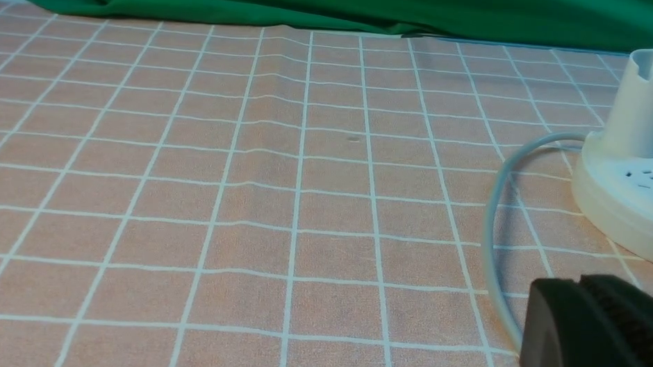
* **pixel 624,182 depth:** 36.2 centimeters
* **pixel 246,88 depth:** 47.2 centimeters
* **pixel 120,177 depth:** 36.8 centimeters
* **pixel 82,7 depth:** 54.8 centimeters
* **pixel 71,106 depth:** 42.8 centimeters
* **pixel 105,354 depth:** 26.9 centimeters
